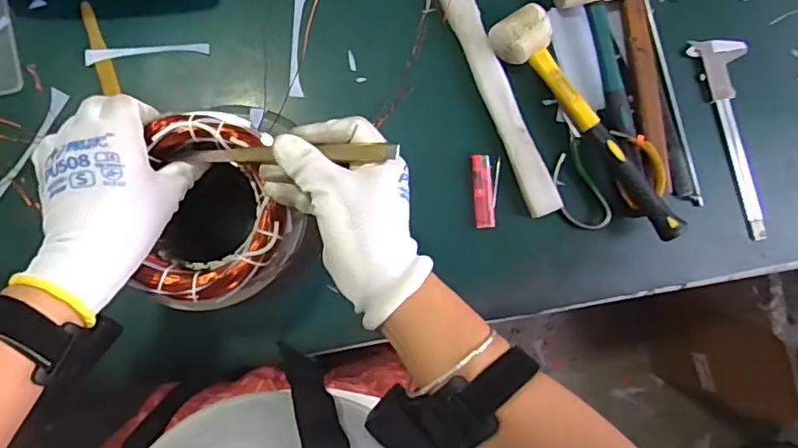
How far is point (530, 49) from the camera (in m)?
0.566
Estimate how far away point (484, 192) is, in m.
0.590
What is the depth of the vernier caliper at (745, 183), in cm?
63.3
